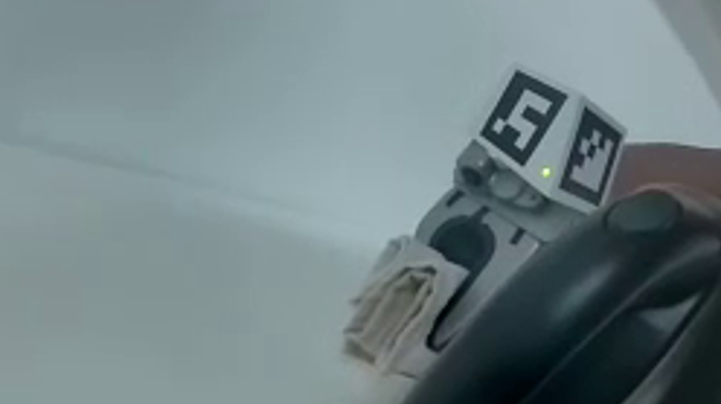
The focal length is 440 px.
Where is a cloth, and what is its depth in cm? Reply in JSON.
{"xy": [411, 286], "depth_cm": 26.0}
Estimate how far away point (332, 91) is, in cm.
48.8
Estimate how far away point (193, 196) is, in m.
0.456
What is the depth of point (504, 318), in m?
0.130
